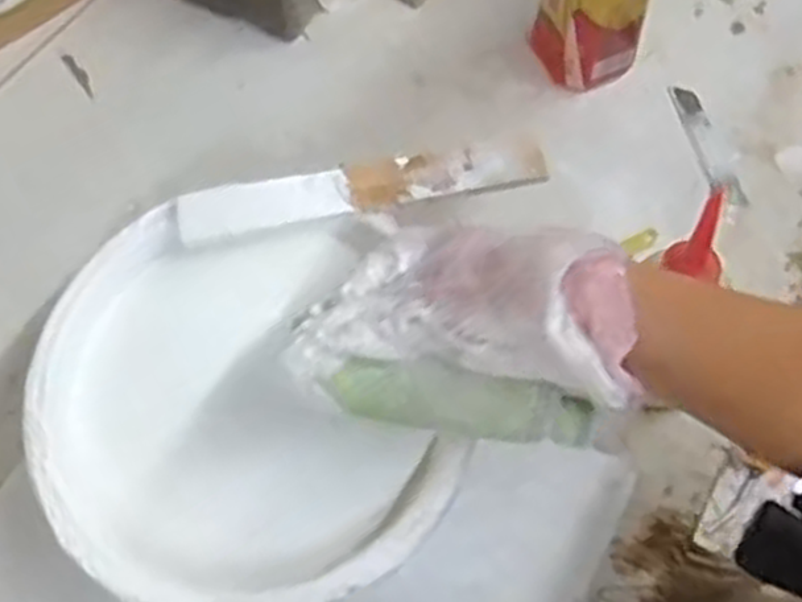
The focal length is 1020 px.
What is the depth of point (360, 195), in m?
0.556
